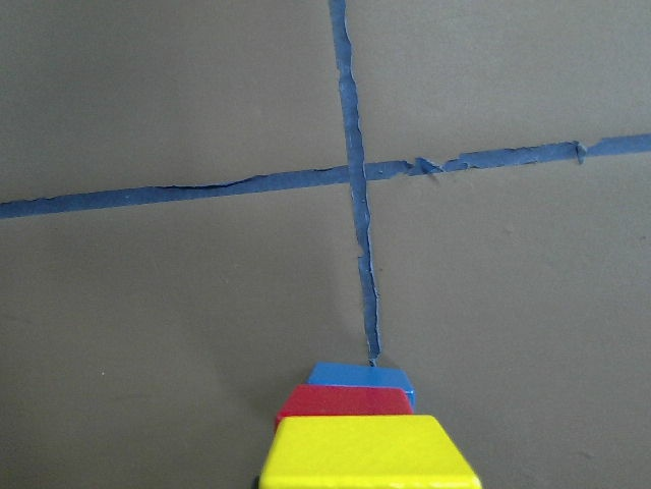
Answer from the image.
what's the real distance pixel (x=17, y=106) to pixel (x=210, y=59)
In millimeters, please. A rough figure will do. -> Looks like 121 mm.
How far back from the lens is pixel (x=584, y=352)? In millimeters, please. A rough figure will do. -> Somewhere near 259 mm.
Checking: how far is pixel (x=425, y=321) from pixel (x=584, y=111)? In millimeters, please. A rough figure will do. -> ~150 mm
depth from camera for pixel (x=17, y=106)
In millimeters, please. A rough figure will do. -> 286 mm from the camera.
